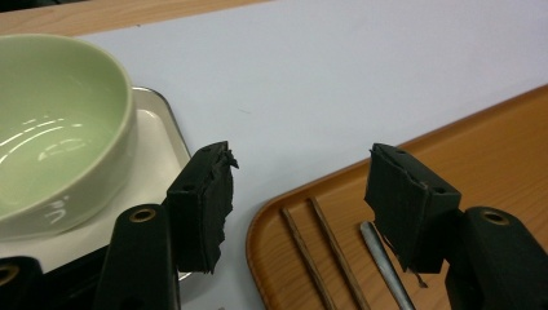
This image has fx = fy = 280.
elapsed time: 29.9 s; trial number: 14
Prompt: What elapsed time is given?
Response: The elapsed time given is 29.9 s.

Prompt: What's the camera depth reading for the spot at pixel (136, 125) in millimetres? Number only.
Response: 160

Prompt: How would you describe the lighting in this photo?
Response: Fairly even indoor light, slightly dim

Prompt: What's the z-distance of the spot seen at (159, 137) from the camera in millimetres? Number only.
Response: 211

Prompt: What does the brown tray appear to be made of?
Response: It appears to be made of wood or a wood-look material.

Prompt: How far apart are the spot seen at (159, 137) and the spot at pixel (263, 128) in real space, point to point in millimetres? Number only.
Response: 79

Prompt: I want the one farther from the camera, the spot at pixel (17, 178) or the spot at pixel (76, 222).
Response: spot at pixel (17, 178)

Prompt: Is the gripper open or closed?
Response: The gripper is open, with a wide gap between its two fingers.

